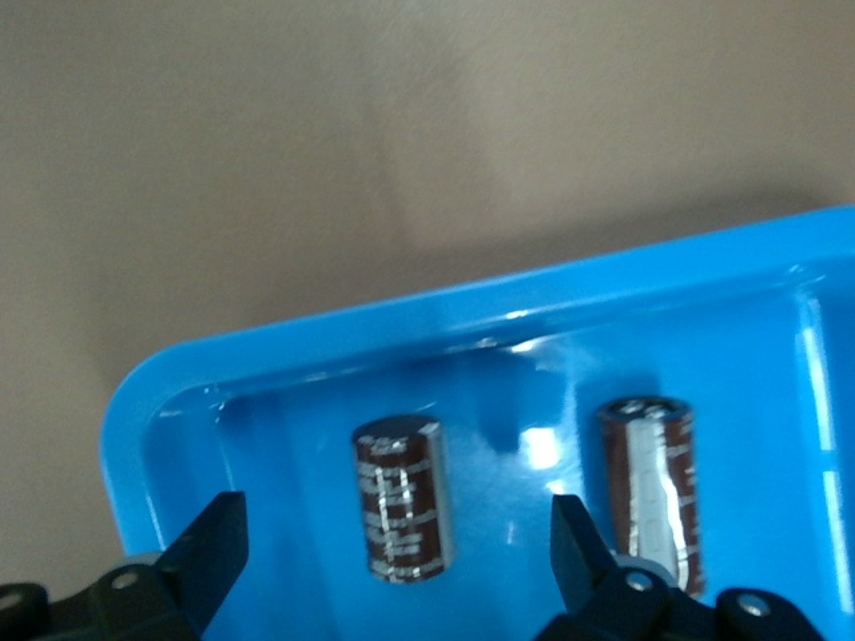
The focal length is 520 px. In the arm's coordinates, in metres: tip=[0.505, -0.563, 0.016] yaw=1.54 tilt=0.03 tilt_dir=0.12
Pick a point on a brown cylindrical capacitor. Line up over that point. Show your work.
Brown cylindrical capacitor: pixel (398, 448)
Where the gripper would land: (399, 521)
Error right in the picture ≈ 0.001 m
Error up in the picture ≈ 0.026 m
Picture right, in the arm's axes = (cos(yaw), sin(yaw)) = (cos(1.54), sin(1.54)) = (0.031, 1.000)
Picture up, in the arm's axes = (-sin(yaw), cos(yaw)) = (-1.000, 0.031)
Move = error right × picture right + error up × picture up = 0.001 × (0.031, 1.000) + 0.026 × (-1.000, 0.031) = (-0.026, 0.002) m
New position = tip + move = (0.505, -0.563) + (-0.026, 0.002) = (0.479, -0.561) m
Distance to move = √((-0.026)² + 0.002²) = 0.026 m
Lined up before moving (within 0.02 m)? 0.026 ≥ 0.02, so no
